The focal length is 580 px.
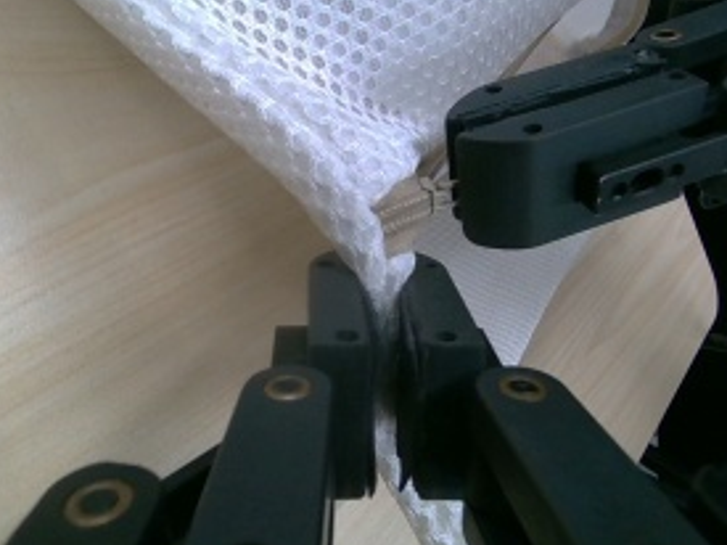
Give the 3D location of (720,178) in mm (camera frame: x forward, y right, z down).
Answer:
(120, 71, -19)

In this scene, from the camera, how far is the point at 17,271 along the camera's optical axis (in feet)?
0.427

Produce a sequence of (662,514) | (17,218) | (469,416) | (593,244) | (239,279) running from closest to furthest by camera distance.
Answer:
(662,514) → (469,416) → (17,218) → (239,279) → (593,244)

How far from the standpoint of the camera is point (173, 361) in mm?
153

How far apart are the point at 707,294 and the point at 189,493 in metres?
0.424

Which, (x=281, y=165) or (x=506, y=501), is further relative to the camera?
(x=281, y=165)

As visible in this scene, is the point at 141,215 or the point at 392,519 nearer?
the point at 141,215

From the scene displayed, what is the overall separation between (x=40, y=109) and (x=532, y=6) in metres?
0.137

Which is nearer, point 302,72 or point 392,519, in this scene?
point 302,72

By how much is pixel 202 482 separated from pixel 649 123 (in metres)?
0.087

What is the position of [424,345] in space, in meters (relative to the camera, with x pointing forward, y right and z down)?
(0.080, 0.008, 0.010)

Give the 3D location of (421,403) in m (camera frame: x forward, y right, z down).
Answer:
(0.080, 0.008, 0.018)

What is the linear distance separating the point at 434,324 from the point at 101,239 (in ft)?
0.325

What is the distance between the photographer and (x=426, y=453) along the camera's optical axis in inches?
3.19

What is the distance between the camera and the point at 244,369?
16.8 cm

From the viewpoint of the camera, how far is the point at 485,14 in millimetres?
158

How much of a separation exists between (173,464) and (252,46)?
0.109 m

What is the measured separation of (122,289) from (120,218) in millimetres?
19

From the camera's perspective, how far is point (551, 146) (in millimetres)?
91

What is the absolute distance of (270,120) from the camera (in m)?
0.093

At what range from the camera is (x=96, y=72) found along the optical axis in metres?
0.148

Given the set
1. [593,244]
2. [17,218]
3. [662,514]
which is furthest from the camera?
[593,244]

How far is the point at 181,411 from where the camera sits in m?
0.154
